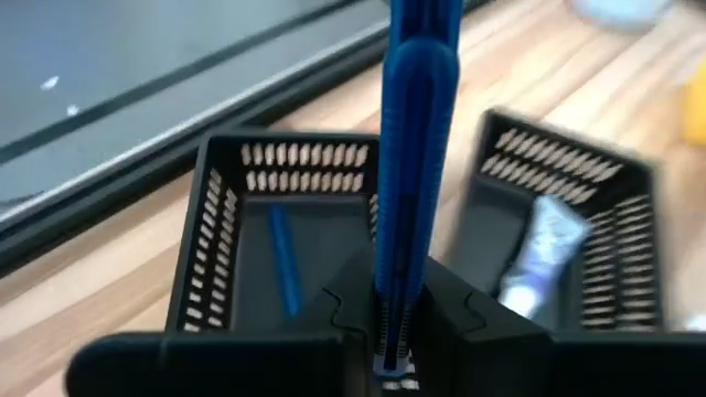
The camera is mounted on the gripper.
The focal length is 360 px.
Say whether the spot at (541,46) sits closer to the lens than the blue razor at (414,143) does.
no

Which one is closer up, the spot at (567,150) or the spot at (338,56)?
the spot at (567,150)

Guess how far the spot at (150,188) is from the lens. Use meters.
approx. 0.232 meters

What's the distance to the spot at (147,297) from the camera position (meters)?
approx. 0.204 meters

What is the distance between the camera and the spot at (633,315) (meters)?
approx. 0.187 meters

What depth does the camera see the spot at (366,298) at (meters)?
approx. 0.072 meters

